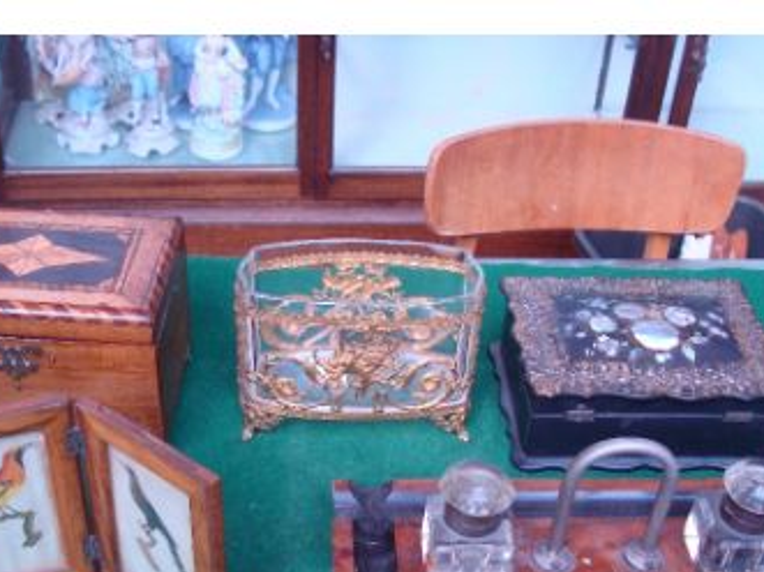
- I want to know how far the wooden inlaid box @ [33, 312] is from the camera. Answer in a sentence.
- In this image, the depth of the wooden inlaid box @ [33, 312] is roughly 46.2 inches.
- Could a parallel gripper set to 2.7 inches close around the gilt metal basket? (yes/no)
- No.
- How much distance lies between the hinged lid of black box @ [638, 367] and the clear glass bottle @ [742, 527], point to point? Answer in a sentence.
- In the real scene, the hinged lid of black box @ [638, 367] and the clear glass bottle @ [742, 527] are separated by 6.3 inches, point to point.
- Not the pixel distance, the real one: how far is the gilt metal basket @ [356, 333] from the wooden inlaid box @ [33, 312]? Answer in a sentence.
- The real-world distance between the gilt metal basket @ [356, 333] and the wooden inlaid box @ [33, 312] is approximately 8.7 inches.
